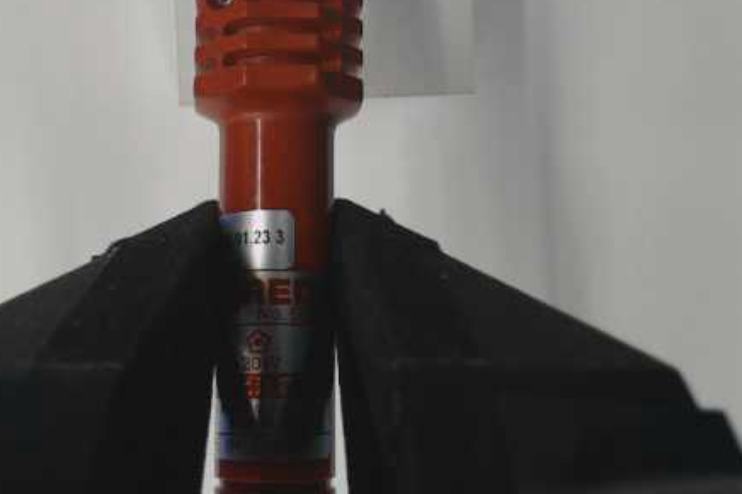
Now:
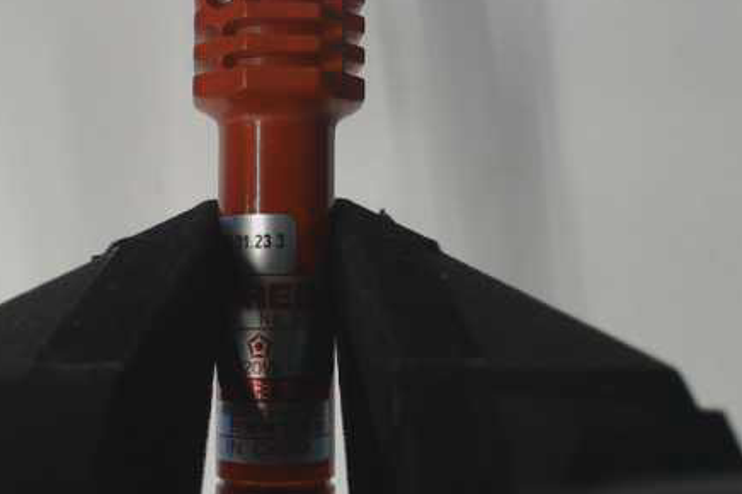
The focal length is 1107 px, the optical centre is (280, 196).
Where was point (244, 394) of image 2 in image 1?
moved
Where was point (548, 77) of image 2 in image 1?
hidden
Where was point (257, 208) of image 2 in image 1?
moved
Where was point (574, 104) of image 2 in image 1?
hidden
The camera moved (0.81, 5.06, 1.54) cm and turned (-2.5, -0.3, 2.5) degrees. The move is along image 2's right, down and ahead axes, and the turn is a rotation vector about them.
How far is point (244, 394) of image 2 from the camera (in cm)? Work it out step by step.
Same point in image 1: it moved, so can't triangulate
Depth by eye ~ 14.8 cm
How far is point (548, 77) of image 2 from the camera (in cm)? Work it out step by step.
Same point in image 1: hidden, so can't triangulate
Depth by eye ~ 21.4 cm
